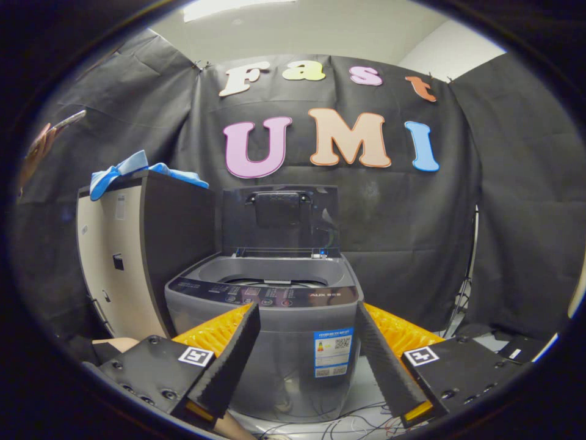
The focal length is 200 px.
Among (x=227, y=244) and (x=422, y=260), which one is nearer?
(x=227, y=244)

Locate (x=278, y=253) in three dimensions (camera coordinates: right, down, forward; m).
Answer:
(-0.043, 0.114, 0.582)

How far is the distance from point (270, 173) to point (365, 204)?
0.404 meters

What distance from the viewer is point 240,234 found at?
0.594 meters

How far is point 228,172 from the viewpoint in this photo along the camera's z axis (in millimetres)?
793

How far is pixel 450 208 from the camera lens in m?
0.723

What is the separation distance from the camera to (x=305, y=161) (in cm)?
76.3

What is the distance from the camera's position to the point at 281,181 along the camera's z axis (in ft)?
2.539

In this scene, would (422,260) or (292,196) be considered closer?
(292,196)

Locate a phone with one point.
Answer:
(70, 120)

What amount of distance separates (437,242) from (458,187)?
1.099ft

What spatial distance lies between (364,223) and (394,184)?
0.759ft

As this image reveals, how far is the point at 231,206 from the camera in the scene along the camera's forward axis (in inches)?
23.60

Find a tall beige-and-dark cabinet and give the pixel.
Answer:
(119, 263)

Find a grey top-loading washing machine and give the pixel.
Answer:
(265, 330)

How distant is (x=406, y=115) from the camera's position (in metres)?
0.728

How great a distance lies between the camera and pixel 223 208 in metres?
0.601

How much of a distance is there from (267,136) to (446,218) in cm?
90.3

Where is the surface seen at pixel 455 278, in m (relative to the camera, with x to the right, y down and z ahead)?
(0.825, 0.339, 0.736)
